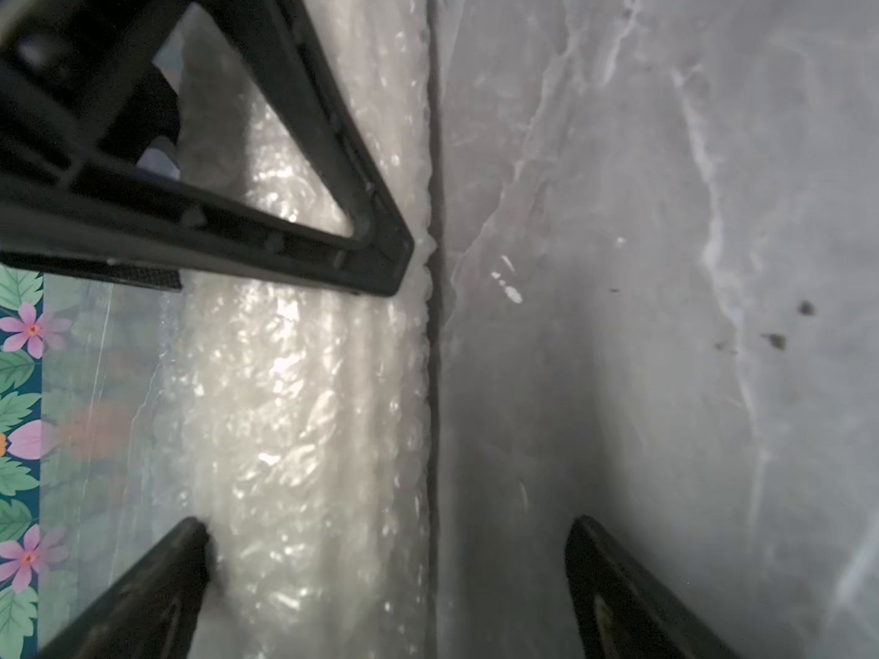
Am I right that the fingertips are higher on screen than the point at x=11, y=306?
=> no
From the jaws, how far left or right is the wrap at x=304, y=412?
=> 2.2 centimetres to the left
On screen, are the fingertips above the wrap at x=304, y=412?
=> no
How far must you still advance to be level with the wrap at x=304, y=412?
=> 1.2 centimetres
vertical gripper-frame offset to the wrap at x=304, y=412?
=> 2.5 centimetres up
